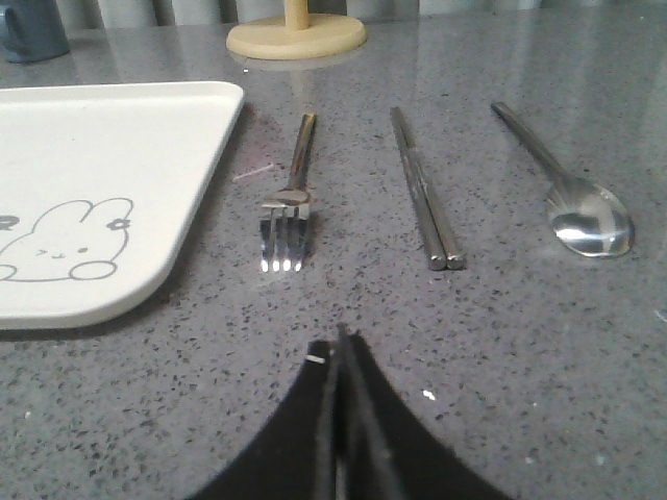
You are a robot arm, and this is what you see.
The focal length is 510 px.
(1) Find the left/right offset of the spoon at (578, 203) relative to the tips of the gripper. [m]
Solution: 0.117 m right
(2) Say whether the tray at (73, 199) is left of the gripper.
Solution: Yes
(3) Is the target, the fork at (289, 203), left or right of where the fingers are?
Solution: Left
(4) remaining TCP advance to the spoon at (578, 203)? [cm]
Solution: About 14.5 cm
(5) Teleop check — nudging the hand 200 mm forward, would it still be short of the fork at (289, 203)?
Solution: No
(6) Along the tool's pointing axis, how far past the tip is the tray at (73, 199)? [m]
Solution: About 0.175 m
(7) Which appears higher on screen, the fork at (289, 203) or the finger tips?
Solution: The fork at (289, 203)
